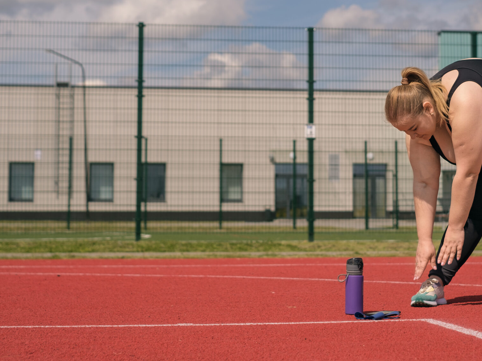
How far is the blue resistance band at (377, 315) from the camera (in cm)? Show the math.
Edge pixels: (354, 316), (399, 315)
Real span ~ 28.0 cm
Span in the image = sqrt((399 - 354)**2 + (316 - 315)**2) = 45 px
Focal length ~ 690 px
Distance = focal length * real span / span in the image = 690 * 28.0 / 45 = 429.3 cm
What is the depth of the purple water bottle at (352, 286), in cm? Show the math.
Edge pixels: (354, 257), (354, 314)
Real span ~ 36.2 cm
Span in the image = 314 - 257 = 57 px
Distance = focal length * real span / span in the image = 690 * 36.2 / 57 = 438.2 cm
